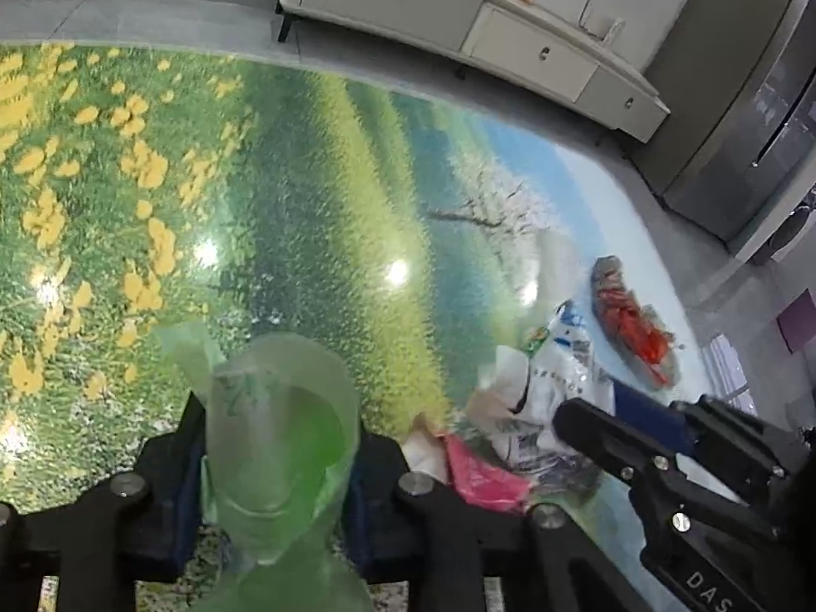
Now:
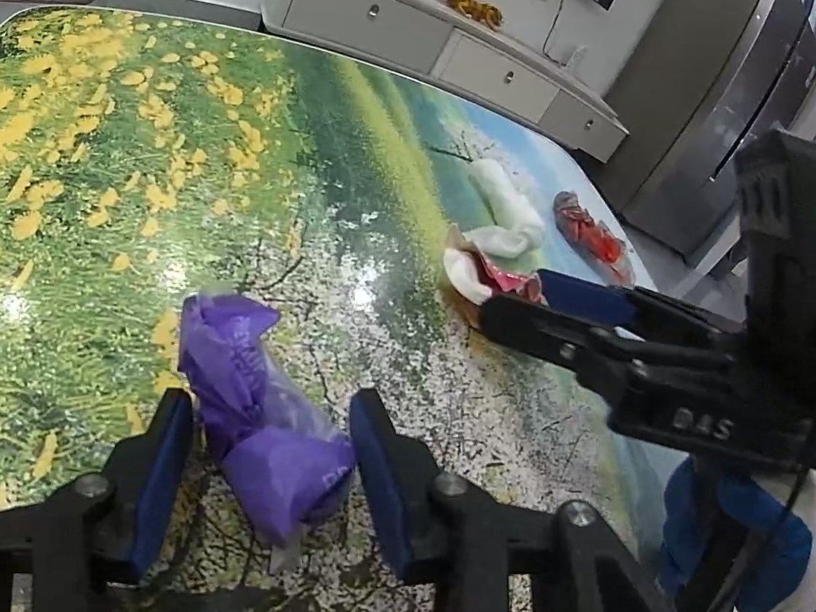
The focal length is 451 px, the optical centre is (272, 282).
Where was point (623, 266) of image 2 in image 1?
[667, 365]
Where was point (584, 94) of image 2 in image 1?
[623, 70]
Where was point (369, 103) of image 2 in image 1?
[352, 149]
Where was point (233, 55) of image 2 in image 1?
[171, 96]
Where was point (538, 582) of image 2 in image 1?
on the gripper
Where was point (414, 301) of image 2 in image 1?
hidden
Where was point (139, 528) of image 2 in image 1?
on the gripper
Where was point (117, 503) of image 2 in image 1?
on the gripper
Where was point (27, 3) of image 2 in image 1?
out of view
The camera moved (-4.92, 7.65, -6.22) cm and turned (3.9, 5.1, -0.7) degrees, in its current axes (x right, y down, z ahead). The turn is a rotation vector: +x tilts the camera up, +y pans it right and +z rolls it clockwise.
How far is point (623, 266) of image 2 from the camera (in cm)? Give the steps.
Same point in image 1: (667, 365)
Lens distortion: too large to triangulate
Depth ≈ 26.2 cm
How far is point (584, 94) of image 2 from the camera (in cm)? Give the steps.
Same point in image 1: (623, 70)
Lens distortion: too large to triangulate
Depth ≈ 154.0 cm
